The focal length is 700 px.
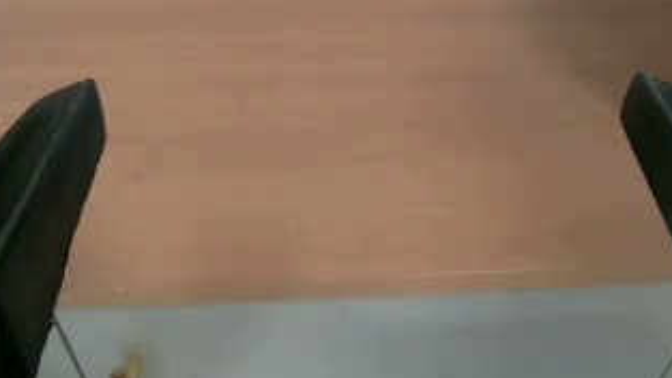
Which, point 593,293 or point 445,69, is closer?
point 593,293

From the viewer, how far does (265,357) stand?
1.407 feet

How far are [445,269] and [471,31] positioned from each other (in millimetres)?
235

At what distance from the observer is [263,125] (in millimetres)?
451

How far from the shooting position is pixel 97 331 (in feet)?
1.279

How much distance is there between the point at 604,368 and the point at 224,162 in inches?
11.52

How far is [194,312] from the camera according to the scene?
36.6 centimetres

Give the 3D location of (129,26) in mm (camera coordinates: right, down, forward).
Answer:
(-162, -129, 534)

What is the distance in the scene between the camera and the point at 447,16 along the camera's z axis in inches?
21.51

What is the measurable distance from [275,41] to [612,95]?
24.5 centimetres

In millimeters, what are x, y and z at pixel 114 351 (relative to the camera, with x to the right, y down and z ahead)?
(-128, 94, 408)

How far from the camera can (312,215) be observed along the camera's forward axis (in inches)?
15.71

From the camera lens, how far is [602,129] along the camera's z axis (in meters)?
0.451

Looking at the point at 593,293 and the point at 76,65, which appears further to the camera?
the point at 76,65

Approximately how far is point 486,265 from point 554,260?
38 mm

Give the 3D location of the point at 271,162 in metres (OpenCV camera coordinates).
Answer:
(-0.039, -0.018, 0.428)

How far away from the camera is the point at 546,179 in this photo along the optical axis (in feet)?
1.376

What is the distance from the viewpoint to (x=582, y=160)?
431 mm

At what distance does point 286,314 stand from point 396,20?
26.4 cm

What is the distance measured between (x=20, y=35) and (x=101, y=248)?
0.788ft

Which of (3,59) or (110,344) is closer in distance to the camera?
(110,344)
